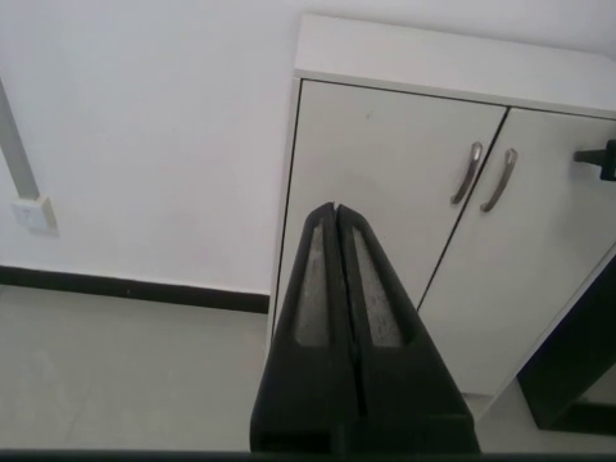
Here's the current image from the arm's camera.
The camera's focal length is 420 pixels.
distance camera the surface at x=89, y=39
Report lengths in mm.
The surface at x=89, y=39 sits about 657mm away.
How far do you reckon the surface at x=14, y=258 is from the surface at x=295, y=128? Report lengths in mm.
roughly 854mm
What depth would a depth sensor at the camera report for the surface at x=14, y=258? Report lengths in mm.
955mm.
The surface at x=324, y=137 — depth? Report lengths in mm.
It's about 464mm away.
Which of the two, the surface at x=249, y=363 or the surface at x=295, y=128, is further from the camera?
The surface at x=249, y=363 is the more distant one.
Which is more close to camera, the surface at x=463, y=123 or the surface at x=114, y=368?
That's the surface at x=463, y=123.
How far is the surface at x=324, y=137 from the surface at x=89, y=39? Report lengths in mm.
Just about 456mm.
